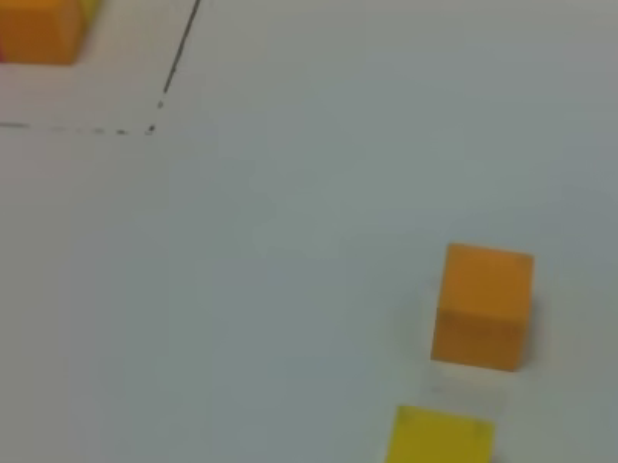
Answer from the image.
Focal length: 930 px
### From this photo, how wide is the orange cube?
about 0.040 m

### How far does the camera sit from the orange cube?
about 0.415 m

